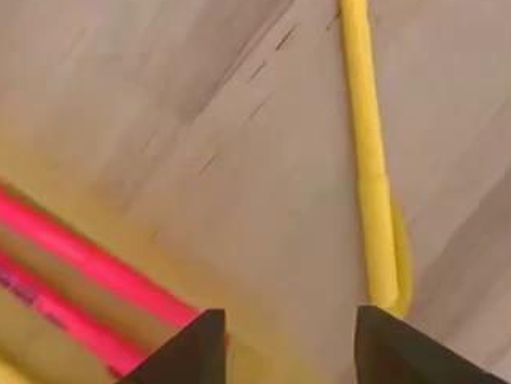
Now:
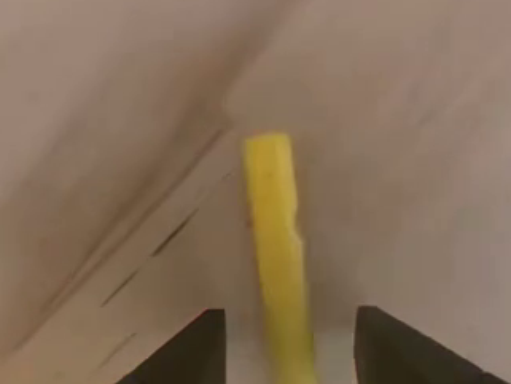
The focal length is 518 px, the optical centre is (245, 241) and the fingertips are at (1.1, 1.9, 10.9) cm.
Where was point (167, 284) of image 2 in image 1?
[284, 70]
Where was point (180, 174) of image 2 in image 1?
[290, 0]
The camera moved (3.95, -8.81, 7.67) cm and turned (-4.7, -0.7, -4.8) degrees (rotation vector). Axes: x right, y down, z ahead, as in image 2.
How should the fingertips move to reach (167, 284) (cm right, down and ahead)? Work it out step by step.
In image 1: (284, 70)
Lens distortion: small
With the camera's turn undone = (284, 70) rotated by (4.7, 0.7, 4.8) degrees = (308, 26)
Parallax in y = 26 - 284 = -258 px
Pixels from centre = 26 - 241 = -215 px
Depth = (focal length × move down - pixels from centre × move ahead) / parallax = (518 × (-8.81) - (-215) × 7.67) / (-258) = (-4563.58 - (-1649.05)) / (-258) = -2914.53 / (-258) = 11.3 cm
Right of the camera = (x - centre x) × depth / focal length = (167 - 245) × 11.3 / 518 = -1.7 cm
Down from the camera = (y - centre y) × depth / focal length = (284 - 241) × 11.3 / 518 = 0.9 cm
Offset = (right, down, depth) - fingertips = (-1.7, 0.9, 11.3) - (1.1, 1.9, 10.9) = (-2.8, -1.0, 0.4) cm
Between the fingers? maybe
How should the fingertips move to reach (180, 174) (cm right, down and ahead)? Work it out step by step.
In image 1: (290, 0)
Lens distortion: small
With the camera's turn undone = (290, 0) rotated by (4.7, 0.7, 4.8) degrees = (321, -49)
Parallax in y = -49 - 174 = -223 px
Pixels from centre = -49 - 241 = -290 px
Depth = (focal length × move down - pixels from centre × move ahead) / parallax = (518 × (-8.81) - (-290) × 7.67) / (-223) = (-4563.58 - (-2224.3)) / (-223) = -2339.28 / (-223) = 10.5 cm
Right of the camera = (x - centre x) × depth / focal length = (180 - 245) × 10.5 / 518 = -1.3 cm
Down from the camera = (y - centre y) × depth / focal length = (174 - 241) × 10.5 / 518 = -1.4 cm
Offset = (right, down, depth) - fingertips = (-1.3, -1.4, 10.5) - (1.1, 1.9, 10.9) = (-2.4, -3.3, -0.4) cm
Between the fingers? no
